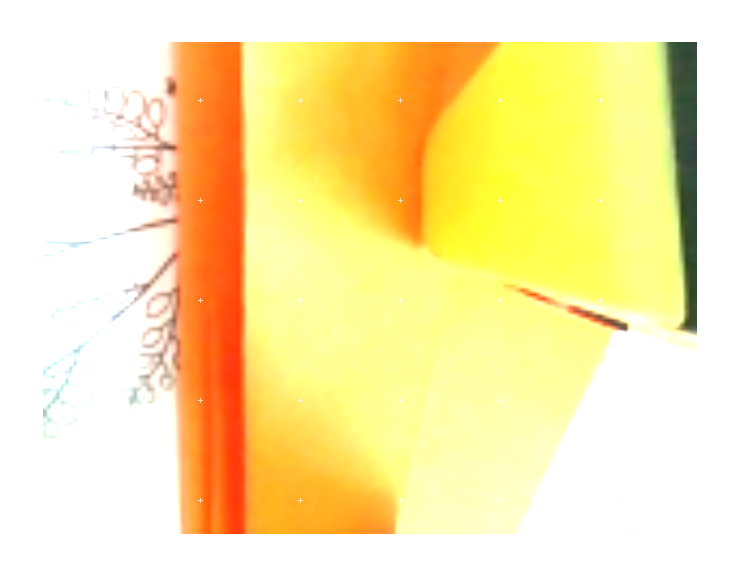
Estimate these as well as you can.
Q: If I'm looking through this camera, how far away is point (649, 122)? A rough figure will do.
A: About 56 mm.
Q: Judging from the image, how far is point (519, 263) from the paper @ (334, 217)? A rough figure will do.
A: I get 26 mm.
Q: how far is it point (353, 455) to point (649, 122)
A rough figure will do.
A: approx 53 mm
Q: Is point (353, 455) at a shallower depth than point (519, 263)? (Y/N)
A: N
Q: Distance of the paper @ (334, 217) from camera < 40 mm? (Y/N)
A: N
